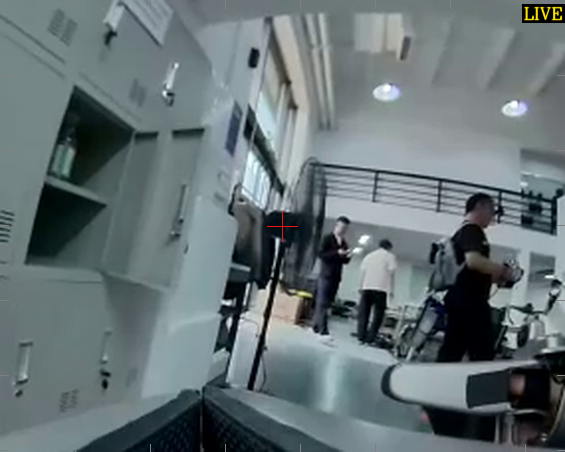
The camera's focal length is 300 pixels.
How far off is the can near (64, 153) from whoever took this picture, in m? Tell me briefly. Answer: 0.62 m, roughly.
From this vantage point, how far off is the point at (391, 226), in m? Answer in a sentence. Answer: I'd estimate 6.06 m.
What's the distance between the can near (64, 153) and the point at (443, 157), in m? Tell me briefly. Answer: About 6.76 m apart.
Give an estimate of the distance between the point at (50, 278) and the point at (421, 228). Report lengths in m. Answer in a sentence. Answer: My estimate is 6.52 m.
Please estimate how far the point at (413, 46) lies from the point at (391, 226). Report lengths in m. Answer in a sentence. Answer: It comes to 3.23 m.
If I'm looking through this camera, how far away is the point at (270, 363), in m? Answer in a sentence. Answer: Its depth is about 2.52 m.
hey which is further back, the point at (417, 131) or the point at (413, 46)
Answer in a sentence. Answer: My answer is the point at (417, 131).
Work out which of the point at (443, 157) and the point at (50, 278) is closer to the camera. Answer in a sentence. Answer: I'd say the point at (50, 278).
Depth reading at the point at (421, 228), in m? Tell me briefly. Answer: Depth: 6.15 m.
